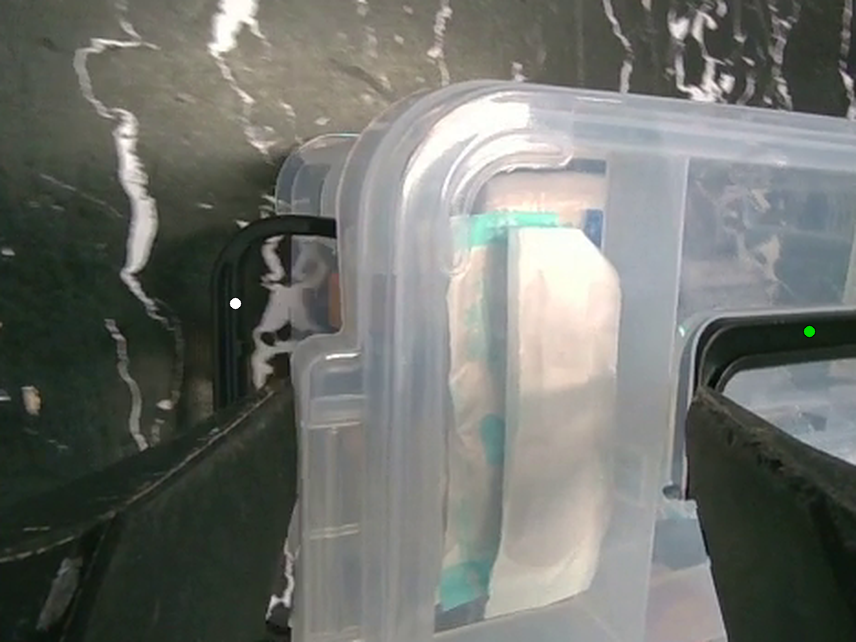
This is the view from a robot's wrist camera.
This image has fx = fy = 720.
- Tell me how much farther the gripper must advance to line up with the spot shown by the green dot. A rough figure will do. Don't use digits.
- Twenty-one millimetres
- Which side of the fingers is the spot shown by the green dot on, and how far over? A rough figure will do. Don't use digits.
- Seventy-two millimetres right
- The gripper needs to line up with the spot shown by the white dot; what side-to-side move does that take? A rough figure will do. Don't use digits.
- Eighty-six millimetres left
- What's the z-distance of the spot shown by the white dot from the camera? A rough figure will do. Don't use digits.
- Two hundred thirty-five millimetres
